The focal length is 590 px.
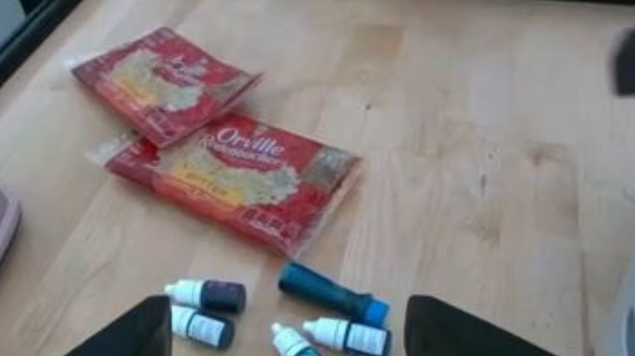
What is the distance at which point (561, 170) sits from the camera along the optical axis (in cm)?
43.8

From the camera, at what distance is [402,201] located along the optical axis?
0.418 metres

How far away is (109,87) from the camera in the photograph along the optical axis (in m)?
0.480

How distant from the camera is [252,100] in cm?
49.8

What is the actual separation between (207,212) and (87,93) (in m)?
0.202

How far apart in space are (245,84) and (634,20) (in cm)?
35.5

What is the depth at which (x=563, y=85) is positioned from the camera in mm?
505

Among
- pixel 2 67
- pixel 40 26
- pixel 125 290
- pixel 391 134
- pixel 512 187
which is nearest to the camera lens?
pixel 125 290

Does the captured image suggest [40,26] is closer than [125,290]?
No

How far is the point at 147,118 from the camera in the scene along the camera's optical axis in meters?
0.442

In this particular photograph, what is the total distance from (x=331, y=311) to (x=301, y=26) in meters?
0.317

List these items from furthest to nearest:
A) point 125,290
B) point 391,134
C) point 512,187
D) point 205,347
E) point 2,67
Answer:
1. point 2,67
2. point 391,134
3. point 512,187
4. point 125,290
5. point 205,347

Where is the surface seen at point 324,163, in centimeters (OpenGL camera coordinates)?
(0.4, 1.0, -42.4)

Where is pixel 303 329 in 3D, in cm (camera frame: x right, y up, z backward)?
(-0.9, -9.0, -34.5)

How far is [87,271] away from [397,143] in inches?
9.64

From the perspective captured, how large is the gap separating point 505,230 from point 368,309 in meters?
0.119

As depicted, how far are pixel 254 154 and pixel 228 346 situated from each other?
0.492 feet

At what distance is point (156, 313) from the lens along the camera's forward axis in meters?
0.092

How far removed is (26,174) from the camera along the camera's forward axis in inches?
17.12

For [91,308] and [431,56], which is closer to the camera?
[91,308]

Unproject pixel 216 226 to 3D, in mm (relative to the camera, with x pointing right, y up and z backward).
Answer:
(-71, -34, -400)

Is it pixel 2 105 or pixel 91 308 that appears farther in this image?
pixel 2 105

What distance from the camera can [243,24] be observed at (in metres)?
0.580
